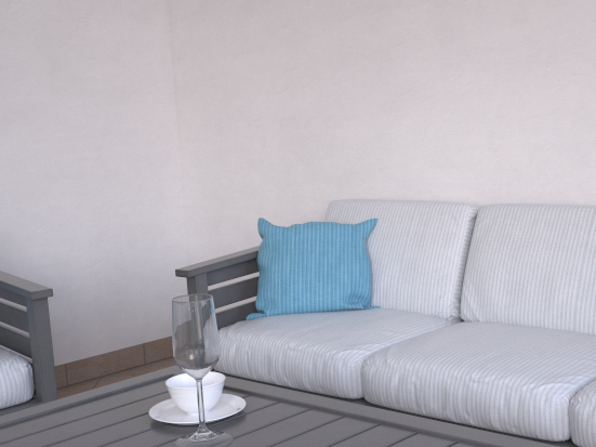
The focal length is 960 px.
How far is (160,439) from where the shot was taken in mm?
1889

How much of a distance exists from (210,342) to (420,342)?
111 centimetres

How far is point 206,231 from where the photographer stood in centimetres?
442

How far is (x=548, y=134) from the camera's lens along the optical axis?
3127mm

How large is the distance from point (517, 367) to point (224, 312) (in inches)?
47.7

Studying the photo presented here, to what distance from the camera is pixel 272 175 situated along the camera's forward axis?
4.07m

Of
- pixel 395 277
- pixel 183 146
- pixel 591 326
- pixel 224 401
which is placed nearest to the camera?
pixel 224 401

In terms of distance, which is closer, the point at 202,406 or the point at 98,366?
the point at 202,406

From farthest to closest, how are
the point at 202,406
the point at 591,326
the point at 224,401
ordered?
the point at 591,326 > the point at 224,401 > the point at 202,406

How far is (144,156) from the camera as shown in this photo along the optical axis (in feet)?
14.2

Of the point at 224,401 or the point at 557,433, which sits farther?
the point at 557,433

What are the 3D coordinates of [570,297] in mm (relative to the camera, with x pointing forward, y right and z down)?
(2793, 808, 218)

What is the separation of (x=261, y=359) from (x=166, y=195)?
158 cm

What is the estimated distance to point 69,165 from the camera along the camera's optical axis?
4076 mm

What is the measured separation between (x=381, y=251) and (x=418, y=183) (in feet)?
1.14

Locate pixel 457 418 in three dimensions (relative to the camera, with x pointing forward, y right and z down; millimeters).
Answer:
(2514, 423, 519)

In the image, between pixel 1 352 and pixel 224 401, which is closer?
pixel 224 401

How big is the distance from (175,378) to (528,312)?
1.27 meters

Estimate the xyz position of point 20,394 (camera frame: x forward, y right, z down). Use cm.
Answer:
(298, -85, 52)

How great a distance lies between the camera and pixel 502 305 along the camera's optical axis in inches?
116

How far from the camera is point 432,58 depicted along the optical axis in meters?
3.42

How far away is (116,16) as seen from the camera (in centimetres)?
421

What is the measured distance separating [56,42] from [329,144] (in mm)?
1196
